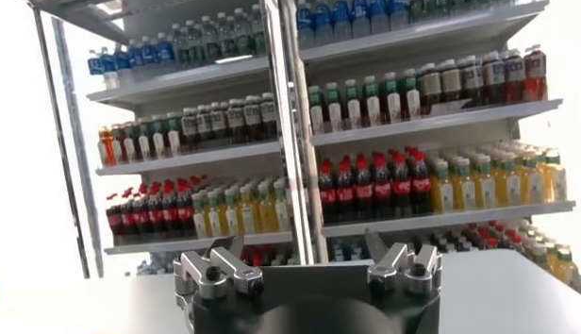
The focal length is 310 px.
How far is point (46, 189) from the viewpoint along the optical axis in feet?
7.36

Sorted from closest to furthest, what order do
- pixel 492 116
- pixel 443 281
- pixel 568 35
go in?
1. pixel 443 281
2. pixel 492 116
3. pixel 568 35

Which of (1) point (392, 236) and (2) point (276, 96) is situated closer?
(2) point (276, 96)

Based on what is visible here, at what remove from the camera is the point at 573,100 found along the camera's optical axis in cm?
126.5

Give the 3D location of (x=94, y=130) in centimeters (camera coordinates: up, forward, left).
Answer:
(24.4, 212.1, 131.4)

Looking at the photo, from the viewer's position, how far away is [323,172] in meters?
1.22

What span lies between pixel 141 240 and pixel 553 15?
2001 millimetres

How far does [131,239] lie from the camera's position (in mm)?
1413

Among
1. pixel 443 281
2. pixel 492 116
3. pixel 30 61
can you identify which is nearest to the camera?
pixel 443 281

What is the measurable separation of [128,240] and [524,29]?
6.424ft

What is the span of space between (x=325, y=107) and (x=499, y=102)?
25.14 inches

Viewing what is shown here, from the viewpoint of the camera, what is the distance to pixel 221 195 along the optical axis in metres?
1.35

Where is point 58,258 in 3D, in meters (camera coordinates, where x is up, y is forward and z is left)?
(-0.667, 2.281, 1.688)

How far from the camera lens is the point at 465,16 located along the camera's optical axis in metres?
1.11

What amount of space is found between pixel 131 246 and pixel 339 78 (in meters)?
1.20

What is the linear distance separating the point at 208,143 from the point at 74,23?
0.85 m

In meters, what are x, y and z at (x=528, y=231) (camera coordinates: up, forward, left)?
(-0.253, 1.193, -0.935)

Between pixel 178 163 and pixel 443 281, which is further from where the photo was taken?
pixel 178 163

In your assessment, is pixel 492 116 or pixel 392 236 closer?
pixel 492 116

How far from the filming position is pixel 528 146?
1.20m

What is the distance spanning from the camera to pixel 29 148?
7.323 ft

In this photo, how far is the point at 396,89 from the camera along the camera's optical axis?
118.4 centimetres

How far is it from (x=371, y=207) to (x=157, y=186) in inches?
40.03
